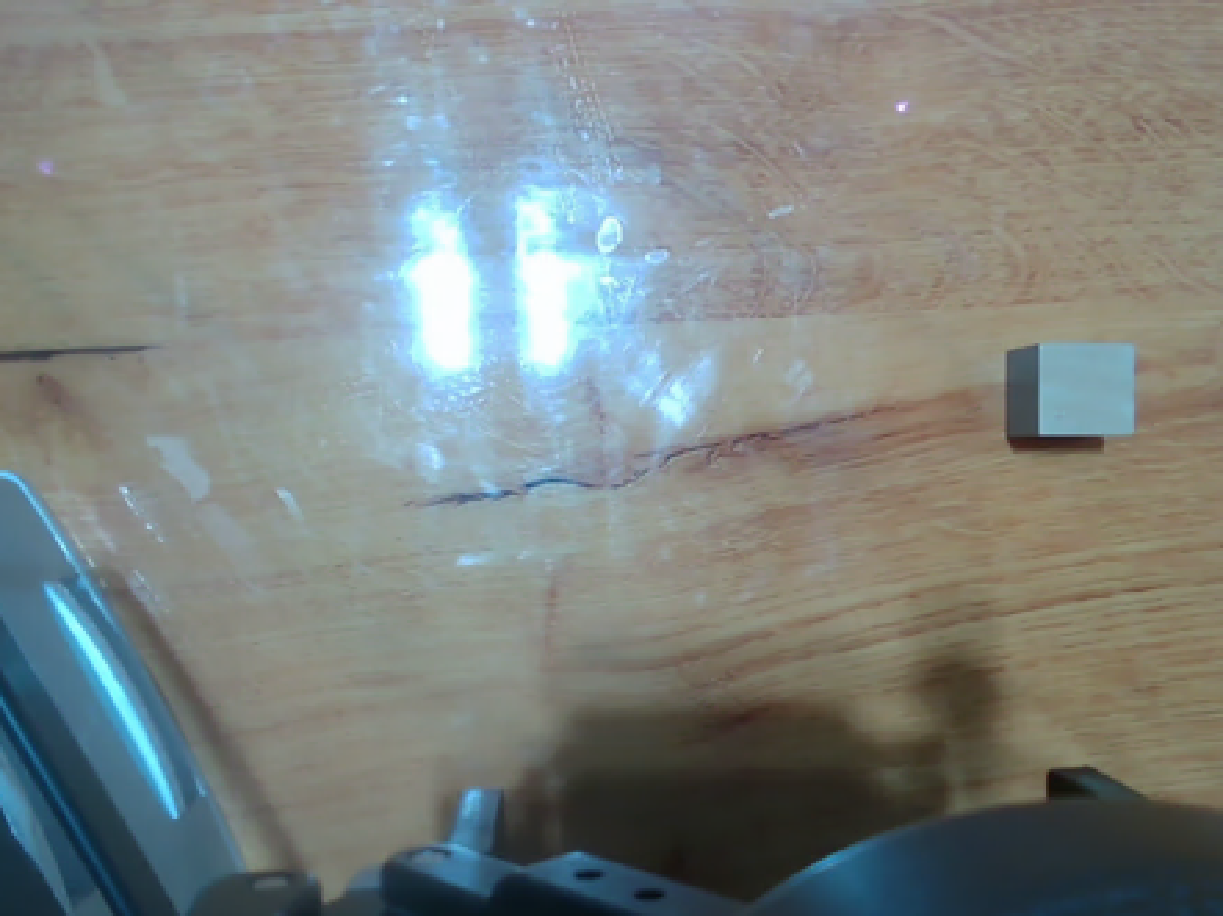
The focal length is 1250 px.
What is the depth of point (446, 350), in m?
0.426
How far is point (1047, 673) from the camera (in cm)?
42.9
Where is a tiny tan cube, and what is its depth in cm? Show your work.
Pixel: (1072, 377)
Endpoints: (1070, 344), (1070, 435)
Size in the image = 435 − 344 = 91 px
Physical size ≈ 2.9 cm
Depth = focal length × physical size ÷ size in the image = 1250 × 2.9 ÷ 91 = 39.8 cm
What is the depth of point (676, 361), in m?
0.425
